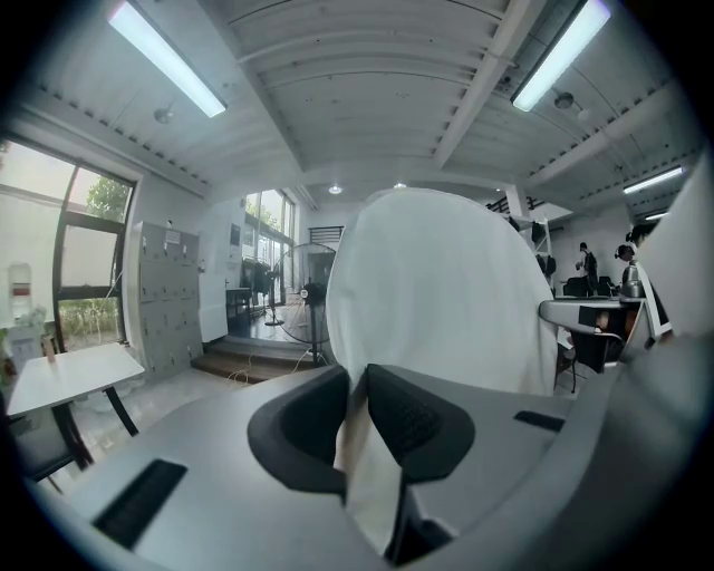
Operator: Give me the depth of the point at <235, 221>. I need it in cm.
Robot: About 335.1 cm.
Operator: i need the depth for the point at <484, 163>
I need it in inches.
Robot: 79.9 in or so.
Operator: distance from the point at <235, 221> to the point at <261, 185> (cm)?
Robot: That's roughly 158.8 cm.
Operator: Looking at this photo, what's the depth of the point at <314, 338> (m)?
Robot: Roughly 1.428 m.
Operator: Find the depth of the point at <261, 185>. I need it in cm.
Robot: The camera is 236.4 cm from the point at <261, 185>.
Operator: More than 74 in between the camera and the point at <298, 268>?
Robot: No.
